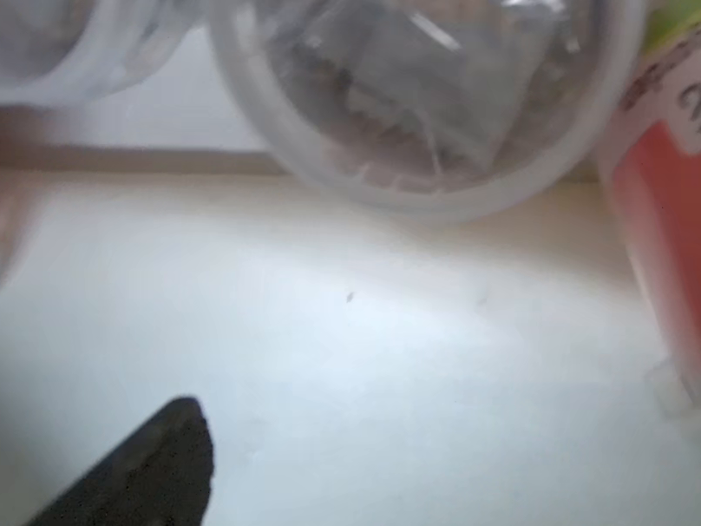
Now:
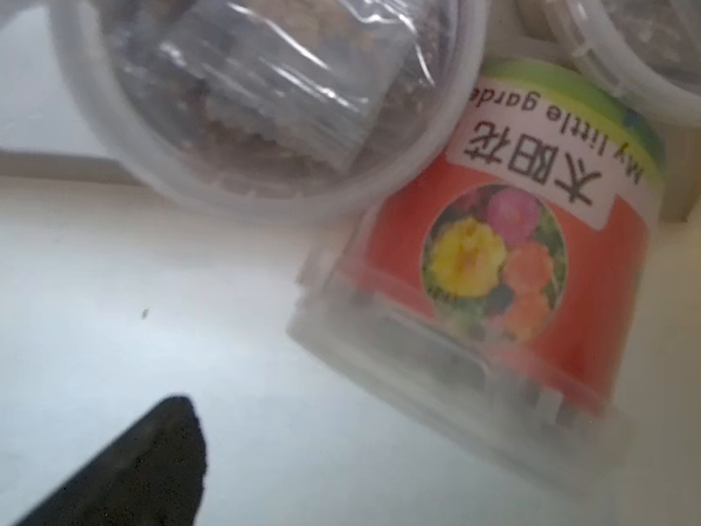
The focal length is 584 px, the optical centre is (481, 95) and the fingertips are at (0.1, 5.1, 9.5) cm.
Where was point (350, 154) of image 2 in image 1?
[492, 148]
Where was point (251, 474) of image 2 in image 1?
[460, 459]
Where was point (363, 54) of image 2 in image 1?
[504, 39]
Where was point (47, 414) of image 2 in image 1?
[282, 386]
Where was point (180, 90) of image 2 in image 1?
[326, 81]
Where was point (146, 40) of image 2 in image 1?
[292, 31]
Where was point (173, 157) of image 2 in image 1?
[321, 150]
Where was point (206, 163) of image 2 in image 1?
[350, 156]
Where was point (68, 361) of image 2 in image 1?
[293, 338]
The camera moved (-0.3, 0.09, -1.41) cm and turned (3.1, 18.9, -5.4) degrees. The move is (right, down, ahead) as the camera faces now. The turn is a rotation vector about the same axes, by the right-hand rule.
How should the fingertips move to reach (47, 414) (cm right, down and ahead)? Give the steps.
In image 1: (282, 386)
Lens distortion: small
Without the rotation = (282, 386) rotated by (-3.1, -18.9, 5.4) degrees = (-21, 458)
Parallax in x = -21 - 47 = -68 px
Pixels from centre = -21 - 481 = -502 px
Depth = (focal length * move right - pixels from centre * move ahead) / parallax = (584 * (-0.3) - (-502) * (-1.41)) / (-68) = (-175.2 - 707.82) / (-68) = -883.02 / (-68) = 13.0 cm
Right of the camera: about -9.7 cm
Down from the camera: about 6.6 cm
From the fingertips = (right, down, depth) - fingertips = (-9.7, 6.6, 13.0) - (0.1, 5.1, 9.5) = (-9.8, 1.5, 3.5) cm
Is that point where the fingertips would close? no
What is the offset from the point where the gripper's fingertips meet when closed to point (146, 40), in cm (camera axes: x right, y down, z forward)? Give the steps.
In image 1: (292, 31)
Lens distortion: small
Without the rotation = (292, 31) rotated by (-3.1, -18.9, 5.4) degrees = (53, 23)
Parallax in x = 53 - 146 = -93 px
Pixels from centre = 53 - 481 = -428 px
Depth = (focal length * move right - pixels from centre * move ahead) / parallax = (584 * (-0.3) - (-428) * (-1.41)) / (-93) = (-175.2 - 603.48) / (-93) = -778.68 / (-93) = 8.4 cm
Right of the camera = (x - centre x) * depth / focal length = (146 - 481) * 8.4 / 584 = -4.8 cm
Down from the camera = (y - centre y) * depth / focal length = (40 - 95) * 8.4 / 584 = -0.8 cm
From the fingertips = (right, down, depth) - fingertips = (-4.8, -0.8, 8.4) - (0.1, 5.1, 9.5) = (-4.9, -5.9, -1.1) cm
Is that point where the fingertips would close? no
